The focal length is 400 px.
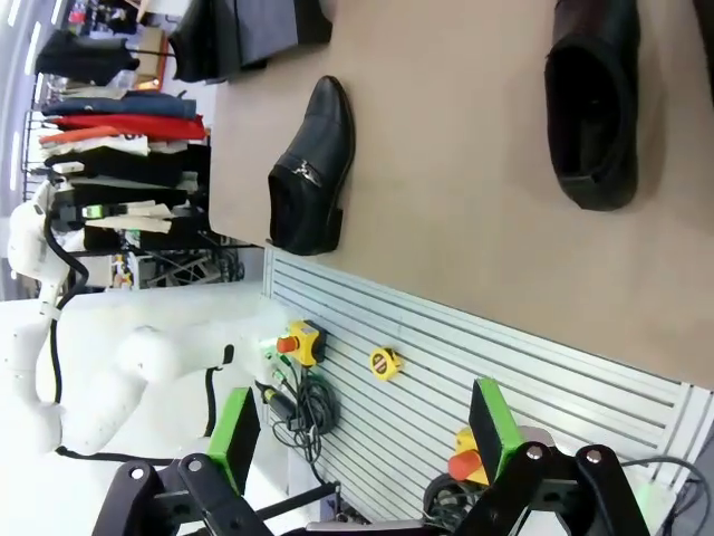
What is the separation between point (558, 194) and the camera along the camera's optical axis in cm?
35.3

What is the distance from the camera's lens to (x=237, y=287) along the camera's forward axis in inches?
86.69

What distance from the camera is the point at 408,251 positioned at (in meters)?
0.511

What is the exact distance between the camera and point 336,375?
34.99 inches

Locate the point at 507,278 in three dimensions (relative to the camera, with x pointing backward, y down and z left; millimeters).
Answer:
(-406, 3, -158)

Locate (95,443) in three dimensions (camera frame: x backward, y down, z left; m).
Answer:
(-0.720, 0.377, 0.584)

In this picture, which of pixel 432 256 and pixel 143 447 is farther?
pixel 143 447

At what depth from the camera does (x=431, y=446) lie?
68.7 cm

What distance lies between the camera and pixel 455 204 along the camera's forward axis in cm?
44.9

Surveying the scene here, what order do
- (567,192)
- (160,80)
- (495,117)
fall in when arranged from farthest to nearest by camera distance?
1. (160,80)
2. (495,117)
3. (567,192)

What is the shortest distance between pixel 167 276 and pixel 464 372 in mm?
3283

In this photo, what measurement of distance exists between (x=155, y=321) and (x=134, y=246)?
99.9cm

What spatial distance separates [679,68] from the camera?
0.236 m

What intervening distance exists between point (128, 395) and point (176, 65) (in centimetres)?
73.7

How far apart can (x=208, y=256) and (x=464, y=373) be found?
3273 mm

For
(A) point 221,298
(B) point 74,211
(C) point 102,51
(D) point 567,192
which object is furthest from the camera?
(A) point 221,298

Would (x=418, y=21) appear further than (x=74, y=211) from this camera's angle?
No

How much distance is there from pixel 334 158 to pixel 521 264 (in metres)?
0.296

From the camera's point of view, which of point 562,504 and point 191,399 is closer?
point 562,504

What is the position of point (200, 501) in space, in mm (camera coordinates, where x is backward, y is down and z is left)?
(-83, 55, 38)

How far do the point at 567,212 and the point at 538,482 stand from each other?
0.324 metres

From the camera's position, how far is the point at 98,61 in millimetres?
1438

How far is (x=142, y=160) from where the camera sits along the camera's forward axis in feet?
4.990
